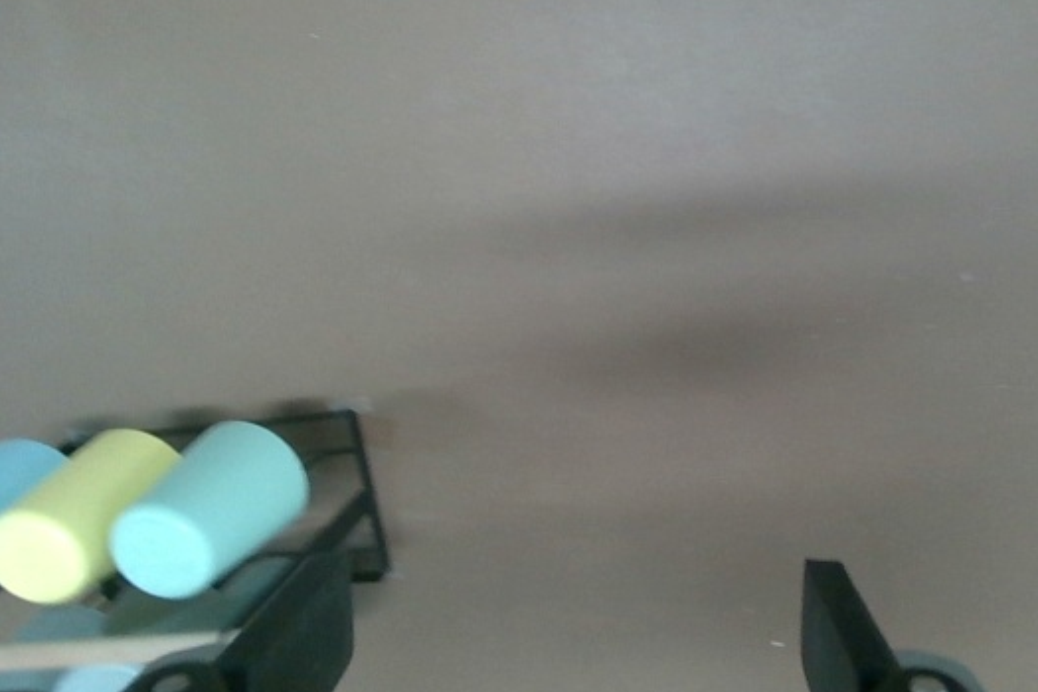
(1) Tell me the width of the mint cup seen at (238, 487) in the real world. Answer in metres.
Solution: 0.064 metres
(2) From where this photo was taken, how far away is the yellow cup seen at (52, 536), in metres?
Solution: 0.401 metres
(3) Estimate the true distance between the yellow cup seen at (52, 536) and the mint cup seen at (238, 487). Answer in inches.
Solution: 3.6 inches
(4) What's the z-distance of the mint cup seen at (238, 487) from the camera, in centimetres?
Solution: 42.9 centimetres
